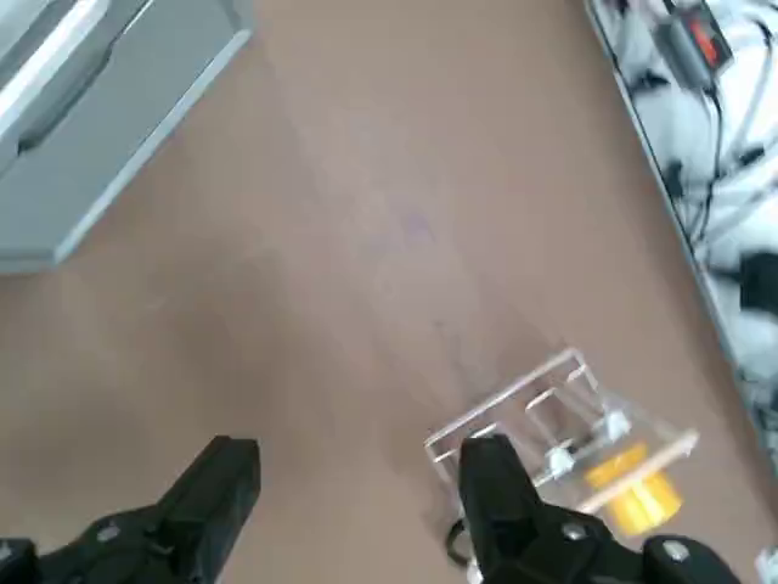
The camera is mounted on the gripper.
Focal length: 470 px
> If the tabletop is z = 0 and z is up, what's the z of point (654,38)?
It's 5.5 cm up.
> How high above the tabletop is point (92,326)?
It's 0.0 cm up.
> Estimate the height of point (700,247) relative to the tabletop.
Its height is 2.5 cm.
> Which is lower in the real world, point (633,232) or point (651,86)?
It's point (633,232).
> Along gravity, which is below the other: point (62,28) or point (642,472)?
Point (642,472) is lower.
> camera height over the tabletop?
It's 56.3 cm up.
